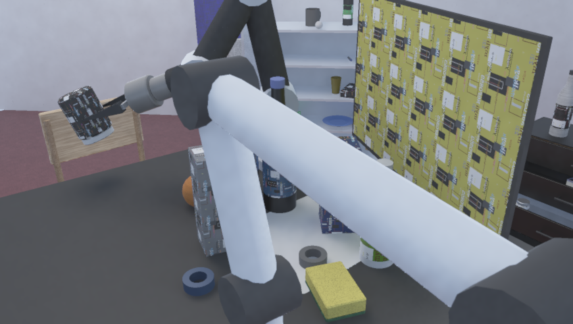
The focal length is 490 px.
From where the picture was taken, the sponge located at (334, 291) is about 81 cm away.
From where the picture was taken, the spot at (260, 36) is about 113 cm away.
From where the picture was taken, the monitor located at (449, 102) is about 85 cm away.
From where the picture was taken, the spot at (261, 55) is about 115 cm away.
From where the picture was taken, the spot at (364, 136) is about 122 cm away.
